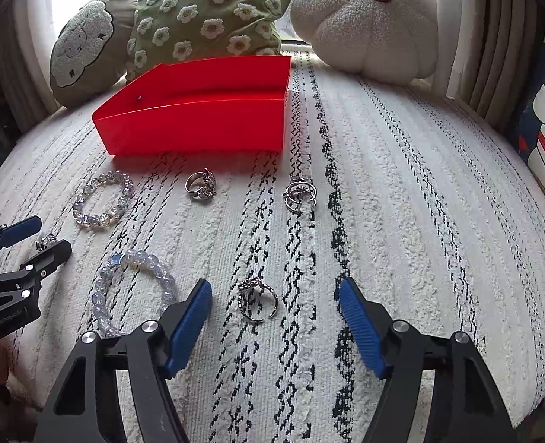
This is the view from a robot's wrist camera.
the point at x=460, y=141 depth (from camera) ... 240 millimeters
the point at x=258, y=162 distance from viewpoint ... 194 millimeters
nearest pick (the point at x=293, y=379, the point at x=366, y=76) ... the point at x=293, y=379
greater camera distance (the point at x=351, y=385, the point at x=152, y=131) ... the point at x=152, y=131
the point at x=460, y=141 / the point at x=152, y=131 distance ... 398 millimeters
real distance the point at x=293, y=379 to the point at x=351, y=385 ... 31 millimeters
the point at x=366, y=76 to the point at x=191, y=320 straight line ... 479 millimeters
the point at x=191, y=320 distance to camera ... 86 millimeters
